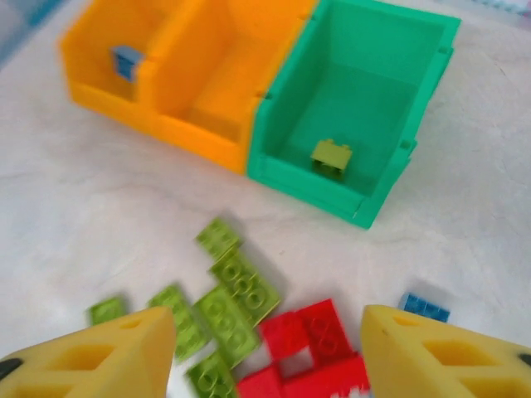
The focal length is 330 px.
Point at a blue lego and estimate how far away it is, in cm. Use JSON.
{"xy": [128, 57], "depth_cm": 37.3}
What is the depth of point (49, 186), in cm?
38.1
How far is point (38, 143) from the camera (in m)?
0.406
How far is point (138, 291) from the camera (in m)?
0.319
